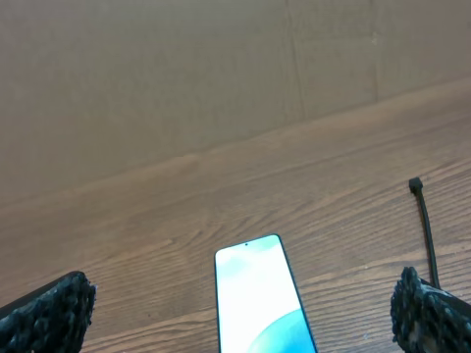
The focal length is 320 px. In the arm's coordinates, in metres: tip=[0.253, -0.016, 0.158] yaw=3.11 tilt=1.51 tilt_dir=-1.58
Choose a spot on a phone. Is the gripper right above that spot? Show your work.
Phone: at (262, 319)
Going straight down, the gripper lands: below the picture
Offset right in the picture ≈ -0.023 m
Offset up in the picture ≈ 0.105 m
Picture right, in the arm's axes = (cos(yaw), sin(yaw)) = (cos(3.11), sin(3.11)) = (-1.000, 0.032)
Picture up, in the arm's axes = (-sin(yaw), cos(yaw)) = (-0.032, -1.000)
Move = offset right · picture right + offset up · picture up = -0.023 · (-1.000, 0.032) + 0.105 · (-0.032, -1.000) = (0.020, -0.106) m
Goal = tip + move = (0.253, -0.016) + (0.020, -0.106) = (0.273, -0.122) m
Length of the move = √(0.020² + (-0.106)²) = 0.108 m
Lined up (within 0.02 m)? 0.108 ≥ 0.02, so no
